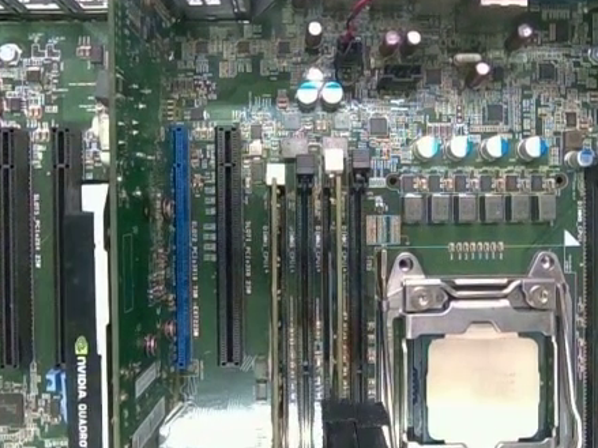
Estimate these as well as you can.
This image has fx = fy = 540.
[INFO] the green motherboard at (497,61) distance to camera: 8.2 in.
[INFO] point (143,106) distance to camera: 6.3 in.
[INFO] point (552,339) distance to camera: 8.1 in.
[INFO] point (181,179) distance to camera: 8.0 in.
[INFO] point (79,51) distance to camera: 8.2 in.
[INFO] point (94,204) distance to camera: 5.6 in.
